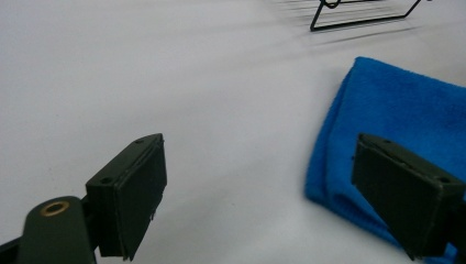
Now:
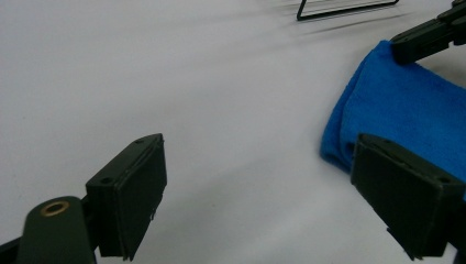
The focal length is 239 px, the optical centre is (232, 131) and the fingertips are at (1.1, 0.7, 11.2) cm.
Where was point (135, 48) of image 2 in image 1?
[150, 53]
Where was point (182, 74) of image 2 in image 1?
[196, 79]
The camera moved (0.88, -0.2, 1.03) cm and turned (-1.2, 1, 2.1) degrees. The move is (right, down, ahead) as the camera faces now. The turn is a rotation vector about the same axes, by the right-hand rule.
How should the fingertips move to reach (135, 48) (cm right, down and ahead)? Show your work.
Same point in image 1: (150, 53)
Lens distortion: small
Corrected for the turn = (150, 53) rotated by (1.2, -1, -2.1) degrees = (142, 50)
Shift in x = 142 - 135 = 7 px, too small to triangulate
Depth by eye ≈ 19.9 cm
Right of the camera = (x - centre x) × depth / focal length = (135 - 232) × 19.9 / 239 = -8.1 cm
Down from the camera = (y - centre y) × depth / focal length = (48 - 131) × 19.9 / 239 = -6.9 cm
From the fingertips = (right, down, depth) - fingertips = (-8.1, -6.9, 19.9) - (1.1, 0.7, 11.2) = (-9.2, -7.6, 8.7) cm
Between the fingers? no
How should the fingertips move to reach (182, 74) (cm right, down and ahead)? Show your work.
Same point in image 1: (196, 79)
Lens distortion: small
Corrected for the turn = (196, 79) rotated by (1.2, -1, -2.1) degrees = (190, 75)
Shift in x = 190 - 182 = 8 px, too small to triangulate
Depth by eye ≈ 19.1 cm
Right of the camera = (x - centre x) × depth / focal length = (182 - 232) × 19.1 / 239 = -4.0 cm
Down from the camera = (y - centre y) × depth / focal length = (74 - 131) × 19.1 / 239 = -4.6 cm
From the fingertips = (right, down, depth) - fingertips = (-4.0, -4.6, 19.1) - (1.1, 0.7, 11.2) = (-5.1, -5.3, 7.9) cm
Between the fingers? no
